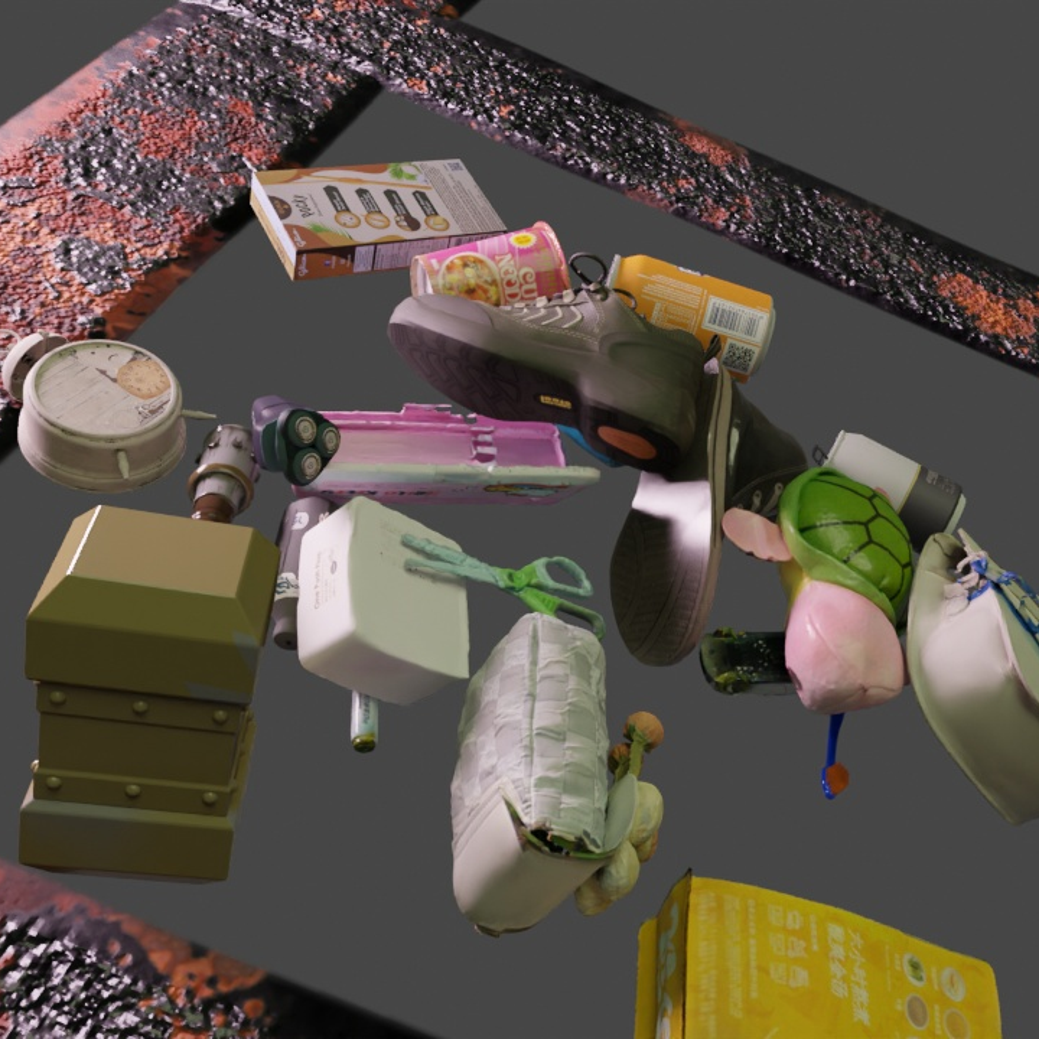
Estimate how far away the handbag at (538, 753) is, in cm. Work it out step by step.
Opposite edges: (544, 613), (497, 935)
True size parallel to the image plane ≈ 19.3 cm
Size in pixels = √((544 − 497)² + (935 − 613)²) = 325 px
Focal length ≈ 1320 px
Distance = focal length × true size / size in pixels = 1320 × 19.3 / 325 = 78.4 cm
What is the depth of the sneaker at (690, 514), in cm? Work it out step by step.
Opposite edges: (761, 410), (622, 638)
True size parallel to the image plane ≈ 19.6 cm
Size in pixels = √((761 − 622)² + (638 − 410)²) = 267 px
Distance = focal length × true size / size in pixels = 1320 × 19.6 / 267 = 96.9 cm
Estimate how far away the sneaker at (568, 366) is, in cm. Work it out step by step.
Opposite edges: (390, 315), (705, 433)
True size parallel to the image plane ≈ 23.9 cm
Size in pixels = √((705 − 390)² + (433 − 315)²) = 336 px
Distance = focal length × true size / size in pixels = 1320 × 23.9 / 336 = 93.9 cm
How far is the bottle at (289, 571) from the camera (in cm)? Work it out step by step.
Opposite edges: (314, 496), (274, 644)
True size parallel to the image plane ≈ 9.9 cm
Size in pixels = √((314 − 274)² + (644 − 496)²) = 153 px
Distance = focal length × true size / size in pixels = 1320 × 9.9 / 153 = 85.4 cm
